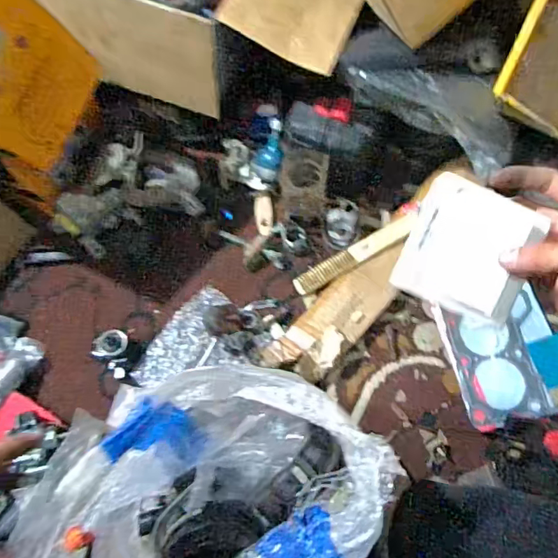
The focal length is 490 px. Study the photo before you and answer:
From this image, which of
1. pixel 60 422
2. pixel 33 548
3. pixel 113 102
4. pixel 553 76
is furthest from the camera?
pixel 113 102

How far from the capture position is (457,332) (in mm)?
746

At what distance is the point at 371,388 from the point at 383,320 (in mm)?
110

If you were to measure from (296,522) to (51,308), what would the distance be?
1.960ft

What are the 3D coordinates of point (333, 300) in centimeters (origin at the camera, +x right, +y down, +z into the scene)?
(9.1, 3.7, 78.5)

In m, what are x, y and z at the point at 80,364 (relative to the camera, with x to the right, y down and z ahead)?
(-0.307, 0.136, 0.798)

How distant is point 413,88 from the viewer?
72.1 centimetres

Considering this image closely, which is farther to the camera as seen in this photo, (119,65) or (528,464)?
(119,65)

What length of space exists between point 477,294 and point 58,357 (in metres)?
0.671

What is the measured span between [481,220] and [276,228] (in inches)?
21.38

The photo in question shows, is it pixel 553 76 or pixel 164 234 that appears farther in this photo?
pixel 164 234

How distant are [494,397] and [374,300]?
0.228 m

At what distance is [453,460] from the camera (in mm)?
687

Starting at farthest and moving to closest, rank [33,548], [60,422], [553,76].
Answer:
1. [60,422]
2. [553,76]
3. [33,548]

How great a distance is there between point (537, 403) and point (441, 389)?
13.6 cm

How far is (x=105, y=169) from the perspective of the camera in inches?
32.28

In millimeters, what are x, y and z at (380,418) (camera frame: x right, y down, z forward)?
(155, 210, 724)

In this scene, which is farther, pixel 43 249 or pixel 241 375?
pixel 43 249

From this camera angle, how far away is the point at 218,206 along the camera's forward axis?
853mm

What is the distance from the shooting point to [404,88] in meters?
0.723

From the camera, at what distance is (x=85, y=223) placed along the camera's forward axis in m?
0.833

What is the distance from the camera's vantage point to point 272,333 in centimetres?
77.2

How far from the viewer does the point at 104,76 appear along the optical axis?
0.773 meters
